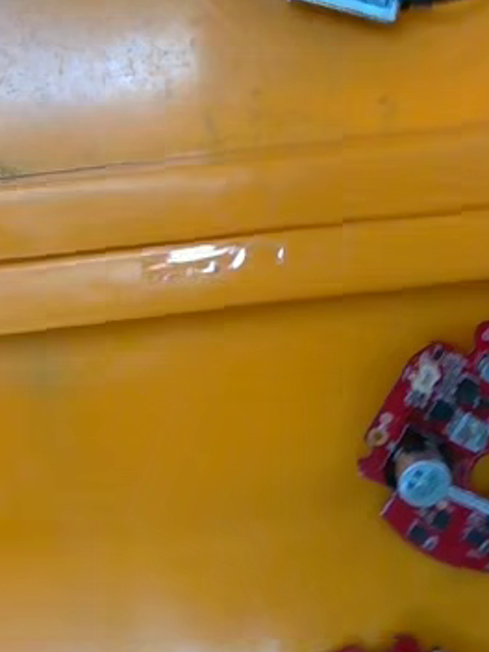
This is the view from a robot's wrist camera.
Guess how far point (367, 578) is from the lens.
(A) 243 mm
(B) 124 mm
A
How much deeper does point (76, 604) sit in the image than point (182, 45)?
(A) 33 mm
(B) 65 mm
A
what is distance of point (356, 247) to the camera
(A) 237 mm
(B) 159 mm
B
If I drew a straight line from point (182, 45) to point (356, 247), how long would it be?
(A) 139 mm
(B) 62 mm
(C) 208 mm
(D) 93 mm
D
